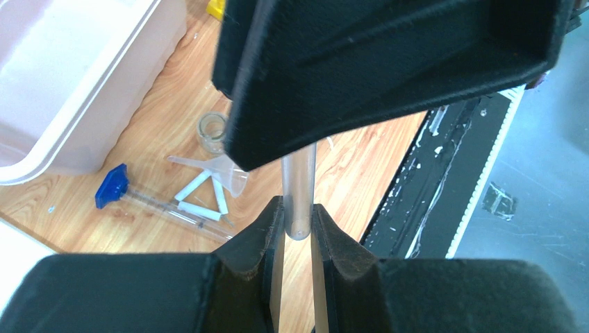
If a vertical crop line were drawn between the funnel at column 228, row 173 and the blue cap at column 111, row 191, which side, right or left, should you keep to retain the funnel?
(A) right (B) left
(A) right
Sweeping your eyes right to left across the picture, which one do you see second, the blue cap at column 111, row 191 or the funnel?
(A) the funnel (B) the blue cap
(B) the blue cap
